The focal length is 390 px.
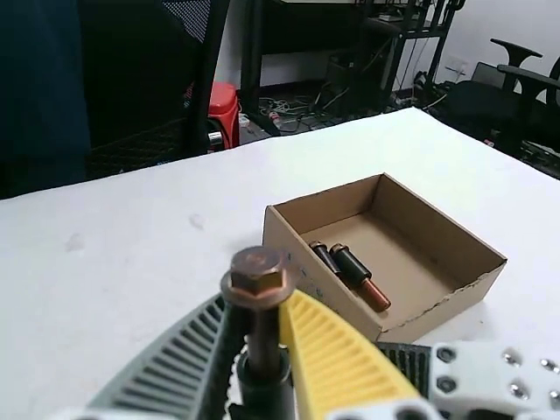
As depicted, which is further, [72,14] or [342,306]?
[72,14]

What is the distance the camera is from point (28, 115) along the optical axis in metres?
0.402

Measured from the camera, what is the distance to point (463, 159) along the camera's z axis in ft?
1.888

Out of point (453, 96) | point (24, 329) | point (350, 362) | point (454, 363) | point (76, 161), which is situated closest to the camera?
point (350, 362)

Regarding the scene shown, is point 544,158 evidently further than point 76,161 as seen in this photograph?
Yes

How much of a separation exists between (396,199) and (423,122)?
1.039 feet

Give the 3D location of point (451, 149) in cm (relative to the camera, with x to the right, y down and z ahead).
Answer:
(25.7, -9.5, 60.0)

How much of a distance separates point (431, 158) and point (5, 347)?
1.745 feet

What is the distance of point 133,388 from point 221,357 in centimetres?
2.0

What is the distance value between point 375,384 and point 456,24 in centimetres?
277.6

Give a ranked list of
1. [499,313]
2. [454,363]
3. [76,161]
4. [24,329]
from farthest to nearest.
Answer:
[76,161] > [499,313] > [24,329] > [454,363]

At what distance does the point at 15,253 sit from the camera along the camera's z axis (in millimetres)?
346

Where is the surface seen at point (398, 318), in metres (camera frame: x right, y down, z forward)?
(0.098, 0.089, 0.331)

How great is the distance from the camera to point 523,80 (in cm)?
142.4

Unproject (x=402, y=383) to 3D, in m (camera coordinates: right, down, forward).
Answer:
(0.025, 0.035, 0.082)

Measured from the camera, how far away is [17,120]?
1.310 feet

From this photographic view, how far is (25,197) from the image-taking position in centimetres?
40.5

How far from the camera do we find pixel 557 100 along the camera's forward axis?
1461 millimetres

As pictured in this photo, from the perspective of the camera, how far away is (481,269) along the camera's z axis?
0.350 meters

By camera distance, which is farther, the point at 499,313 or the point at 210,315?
the point at 499,313

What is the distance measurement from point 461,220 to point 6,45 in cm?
50.2

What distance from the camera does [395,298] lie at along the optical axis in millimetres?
347

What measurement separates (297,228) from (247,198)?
81 millimetres
